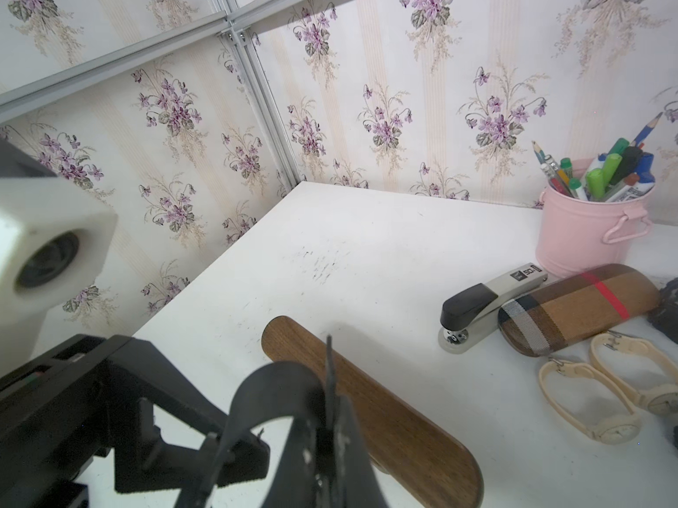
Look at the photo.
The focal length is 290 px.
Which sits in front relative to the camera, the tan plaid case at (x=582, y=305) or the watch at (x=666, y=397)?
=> watch
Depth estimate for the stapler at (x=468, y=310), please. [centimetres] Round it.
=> 33
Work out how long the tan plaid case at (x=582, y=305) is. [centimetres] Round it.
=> 16
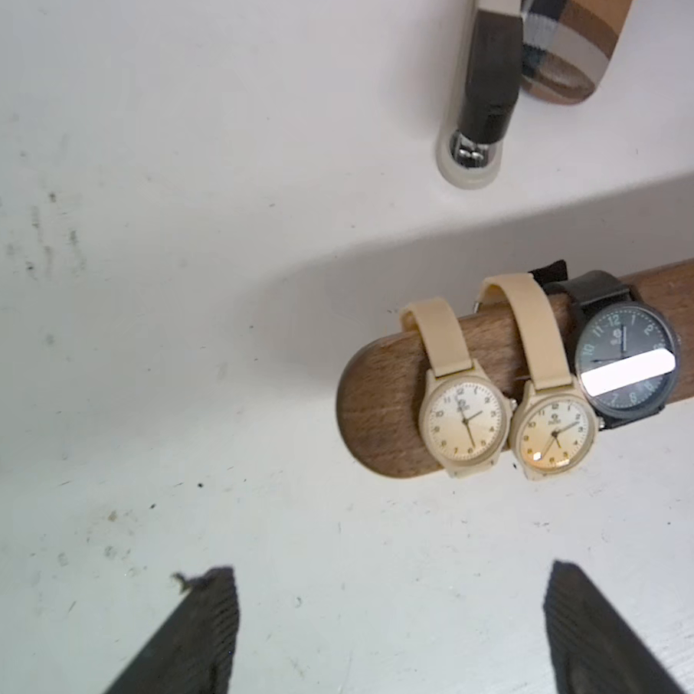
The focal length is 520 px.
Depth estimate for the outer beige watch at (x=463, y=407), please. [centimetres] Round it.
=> 18
